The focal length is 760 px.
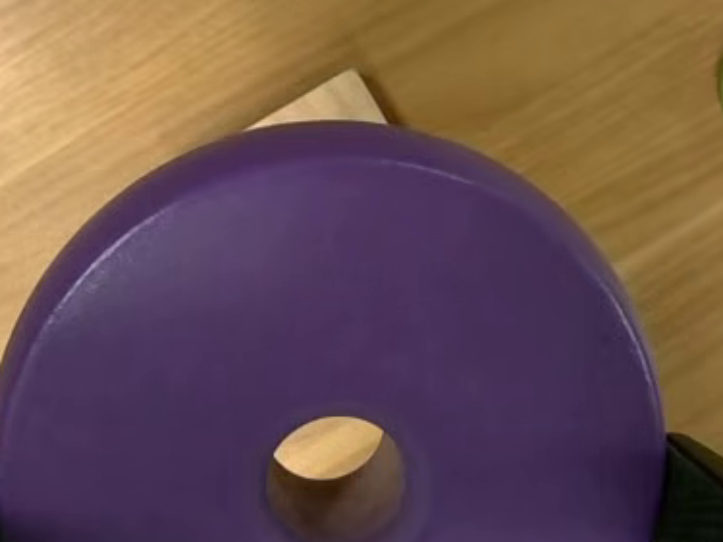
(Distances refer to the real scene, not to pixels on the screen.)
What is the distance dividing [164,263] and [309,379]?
19 millimetres

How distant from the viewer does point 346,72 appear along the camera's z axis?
10.81 inches

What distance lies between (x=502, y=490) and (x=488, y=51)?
0.800 feet

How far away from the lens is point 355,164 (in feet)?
0.238

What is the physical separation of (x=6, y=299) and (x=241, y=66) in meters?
0.132

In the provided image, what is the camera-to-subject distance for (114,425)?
7.6 centimetres

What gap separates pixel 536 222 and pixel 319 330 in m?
0.024

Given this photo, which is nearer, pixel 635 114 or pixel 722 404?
pixel 635 114

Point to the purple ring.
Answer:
(321, 271)

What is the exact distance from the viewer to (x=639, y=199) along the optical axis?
313mm

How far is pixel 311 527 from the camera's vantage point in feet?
0.287

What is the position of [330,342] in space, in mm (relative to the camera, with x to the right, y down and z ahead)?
(-3, 7, 76)

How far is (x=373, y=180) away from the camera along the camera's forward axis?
0.239 ft

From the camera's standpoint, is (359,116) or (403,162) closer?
(403,162)

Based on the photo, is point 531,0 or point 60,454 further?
point 531,0

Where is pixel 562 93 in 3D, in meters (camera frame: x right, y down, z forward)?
(0.080, -0.071, 0.302)

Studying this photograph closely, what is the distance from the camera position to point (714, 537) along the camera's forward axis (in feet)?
0.267

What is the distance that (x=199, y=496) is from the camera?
3.10 inches
